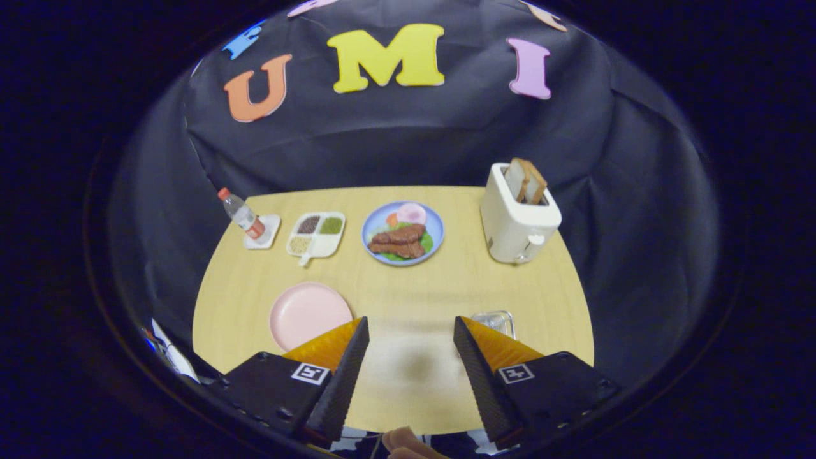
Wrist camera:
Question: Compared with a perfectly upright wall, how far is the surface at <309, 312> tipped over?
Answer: approximately 88 deg

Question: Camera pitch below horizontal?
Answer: approximately 53 deg

